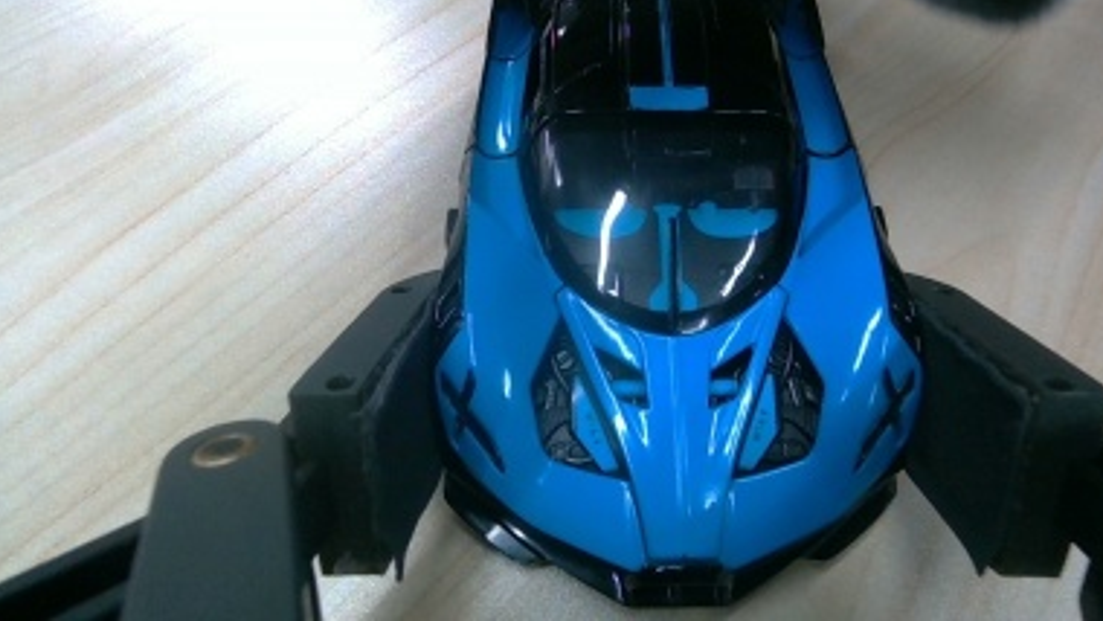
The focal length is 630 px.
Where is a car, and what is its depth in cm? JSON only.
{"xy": [680, 338], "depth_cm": 7.8}
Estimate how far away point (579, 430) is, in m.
0.08
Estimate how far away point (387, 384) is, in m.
0.07
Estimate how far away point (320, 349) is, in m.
0.11
